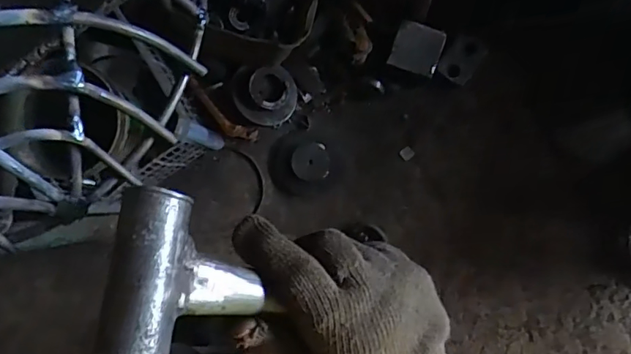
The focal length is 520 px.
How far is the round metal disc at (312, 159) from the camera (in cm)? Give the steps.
Opposite edges: (311, 142), (310, 181)
Actual size ≈ 8.7 cm
Size in the image = √((311 - 310)² + (181 - 142)²) = 39 px
Distance from the camera = focal length × actual size / size in the image = 520 × 8.7 / 39 = 116.0 cm
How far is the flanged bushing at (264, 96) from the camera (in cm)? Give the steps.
Opposite edges: (231, 95), (297, 95)
Actual size ≈ 13.3 cm
Size in the image = 297 - 231 = 66 px
Distance from the camera = focal length × actual size / size in the image = 520 × 13.3 / 66 = 104.8 cm
